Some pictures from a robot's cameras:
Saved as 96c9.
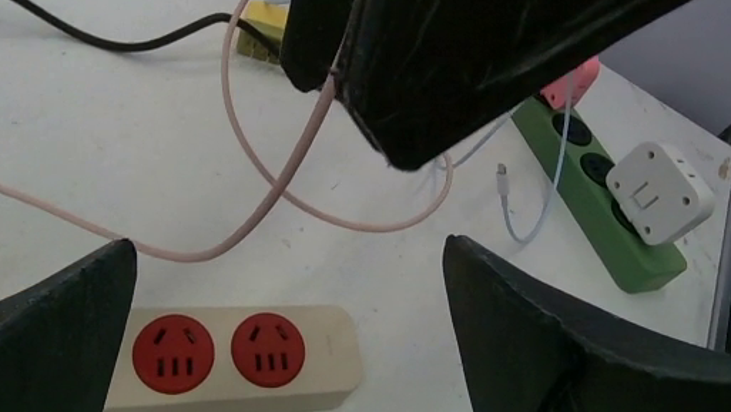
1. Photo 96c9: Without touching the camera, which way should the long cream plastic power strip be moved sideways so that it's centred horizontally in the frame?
right
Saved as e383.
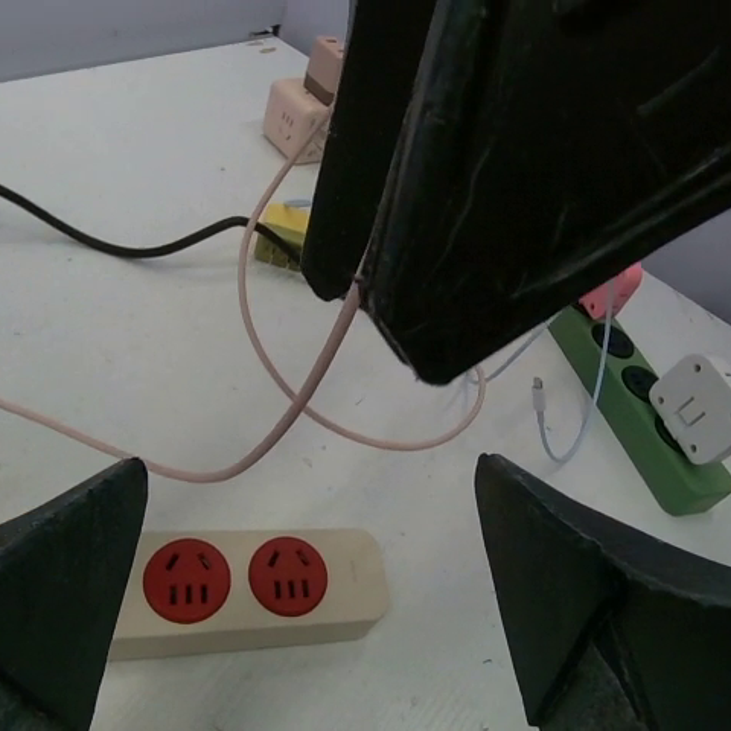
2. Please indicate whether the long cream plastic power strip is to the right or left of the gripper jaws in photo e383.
left
